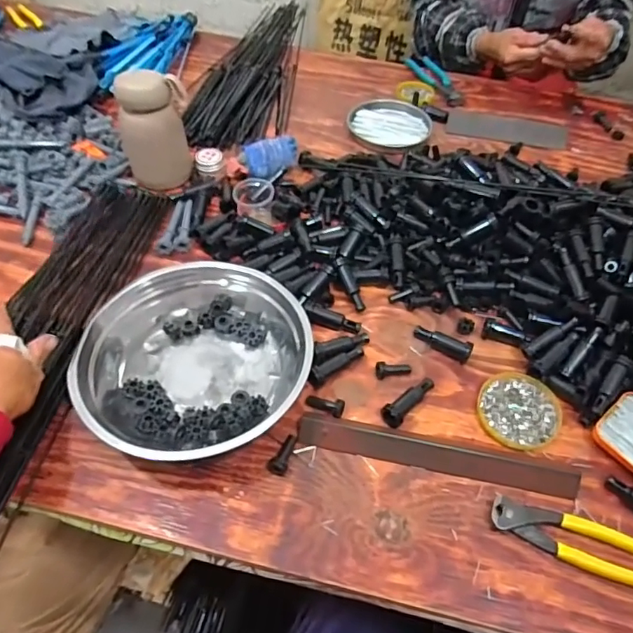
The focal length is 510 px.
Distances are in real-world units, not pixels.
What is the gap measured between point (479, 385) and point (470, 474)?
99 mm

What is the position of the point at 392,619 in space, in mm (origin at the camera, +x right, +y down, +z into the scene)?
(82, 321, 535)

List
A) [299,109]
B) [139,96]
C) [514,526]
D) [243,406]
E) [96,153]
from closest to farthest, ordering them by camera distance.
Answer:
[514,526] → [243,406] → [139,96] → [96,153] → [299,109]

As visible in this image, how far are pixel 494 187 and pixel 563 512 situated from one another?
393mm

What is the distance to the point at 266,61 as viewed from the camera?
0.967m

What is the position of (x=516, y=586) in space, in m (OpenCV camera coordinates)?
(0.171, 0.230, 0.423)

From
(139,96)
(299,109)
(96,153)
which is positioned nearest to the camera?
(139,96)

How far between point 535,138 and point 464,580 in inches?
27.48

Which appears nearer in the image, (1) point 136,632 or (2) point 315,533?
(2) point 315,533

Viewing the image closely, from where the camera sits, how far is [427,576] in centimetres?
42.8

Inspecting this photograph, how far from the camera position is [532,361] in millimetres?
543

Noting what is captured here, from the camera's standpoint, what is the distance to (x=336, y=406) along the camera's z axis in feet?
1.681

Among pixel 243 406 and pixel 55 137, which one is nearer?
pixel 243 406

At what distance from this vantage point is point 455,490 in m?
0.470

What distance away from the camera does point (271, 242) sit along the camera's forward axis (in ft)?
2.114

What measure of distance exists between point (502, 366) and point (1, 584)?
2.627 ft

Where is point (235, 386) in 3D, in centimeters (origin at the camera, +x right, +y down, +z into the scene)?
(-8.4, 7.4, 54.1)

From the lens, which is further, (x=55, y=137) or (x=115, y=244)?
(x=55, y=137)

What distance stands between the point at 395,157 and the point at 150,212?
0.369 m

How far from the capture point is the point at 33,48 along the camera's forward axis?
0.820 metres

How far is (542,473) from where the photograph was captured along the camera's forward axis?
47.9cm

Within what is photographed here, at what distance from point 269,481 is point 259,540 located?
0.052 meters

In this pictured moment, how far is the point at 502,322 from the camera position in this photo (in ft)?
1.985
